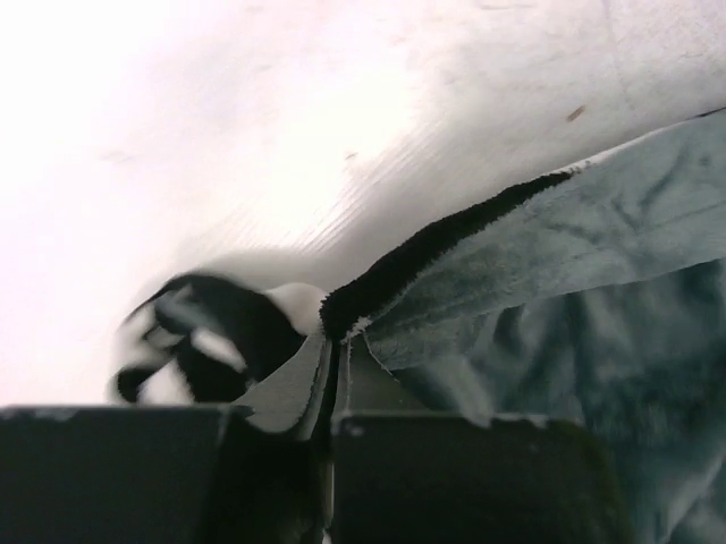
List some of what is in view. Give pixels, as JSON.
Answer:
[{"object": "pillowcase", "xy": [568, 261]}]

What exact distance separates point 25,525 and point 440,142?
236mm

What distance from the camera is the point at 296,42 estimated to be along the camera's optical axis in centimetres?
23.4

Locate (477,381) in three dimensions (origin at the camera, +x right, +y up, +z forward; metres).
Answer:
(0.064, -0.057, 0.244)

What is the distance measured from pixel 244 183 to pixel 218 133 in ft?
0.099

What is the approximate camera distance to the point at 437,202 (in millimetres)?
245

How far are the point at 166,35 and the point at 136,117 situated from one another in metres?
0.046

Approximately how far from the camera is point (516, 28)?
228 millimetres

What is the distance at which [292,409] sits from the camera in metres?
0.075

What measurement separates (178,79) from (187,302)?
0.121 metres

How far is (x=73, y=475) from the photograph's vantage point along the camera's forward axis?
30 mm

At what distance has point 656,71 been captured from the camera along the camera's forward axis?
0.711 feet

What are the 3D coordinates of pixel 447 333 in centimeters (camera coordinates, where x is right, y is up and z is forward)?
(4.5, -2.9, 23.2)

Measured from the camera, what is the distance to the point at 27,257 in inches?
10.46

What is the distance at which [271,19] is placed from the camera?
232 mm
